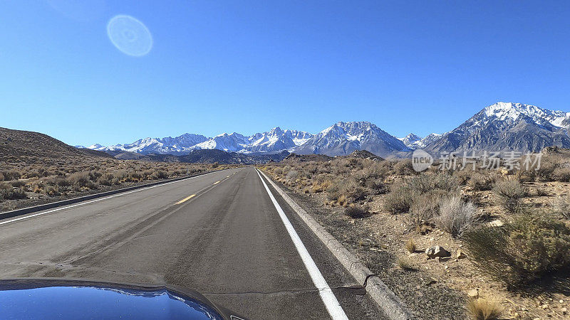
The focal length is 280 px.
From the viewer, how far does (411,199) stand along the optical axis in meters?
7.61

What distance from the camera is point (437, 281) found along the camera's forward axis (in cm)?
388

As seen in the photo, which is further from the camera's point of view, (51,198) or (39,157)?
(39,157)

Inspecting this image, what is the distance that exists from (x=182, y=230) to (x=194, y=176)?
1213 inches

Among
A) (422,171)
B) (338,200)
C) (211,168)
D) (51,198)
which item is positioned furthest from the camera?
(211,168)

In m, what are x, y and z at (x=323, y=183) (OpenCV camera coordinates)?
(2.11, 1.26, 15.42)

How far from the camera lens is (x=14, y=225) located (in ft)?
24.7

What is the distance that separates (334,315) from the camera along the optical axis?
10.1 feet

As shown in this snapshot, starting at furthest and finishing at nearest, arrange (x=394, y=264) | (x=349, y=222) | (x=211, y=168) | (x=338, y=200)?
(x=211, y=168), (x=338, y=200), (x=349, y=222), (x=394, y=264)

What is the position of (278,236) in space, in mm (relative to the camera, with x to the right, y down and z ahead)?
(-154, 1737, 6441)

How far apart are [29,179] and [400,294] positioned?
28.7 metres

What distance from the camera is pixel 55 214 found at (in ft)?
30.1

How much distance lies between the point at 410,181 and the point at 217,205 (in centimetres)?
701

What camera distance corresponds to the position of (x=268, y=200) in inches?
498

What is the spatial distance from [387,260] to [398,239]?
1.36 meters

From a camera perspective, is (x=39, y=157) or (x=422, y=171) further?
(x=39, y=157)

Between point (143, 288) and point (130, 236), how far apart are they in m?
4.41

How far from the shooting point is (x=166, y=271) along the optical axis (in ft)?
14.0

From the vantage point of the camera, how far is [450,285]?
373cm

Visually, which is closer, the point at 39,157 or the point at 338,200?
the point at 338,200

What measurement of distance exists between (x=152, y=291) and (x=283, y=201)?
10.2 metres

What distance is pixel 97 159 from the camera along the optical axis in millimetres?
69375

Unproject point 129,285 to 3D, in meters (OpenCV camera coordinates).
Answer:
(-1.42, 1.15, 2.59)
